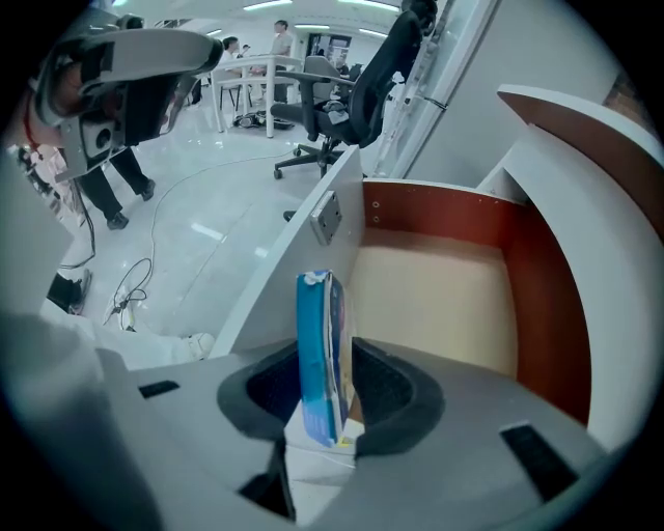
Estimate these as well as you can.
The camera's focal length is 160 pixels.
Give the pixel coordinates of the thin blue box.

316,353

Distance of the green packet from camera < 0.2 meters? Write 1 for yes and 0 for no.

no green packet visible

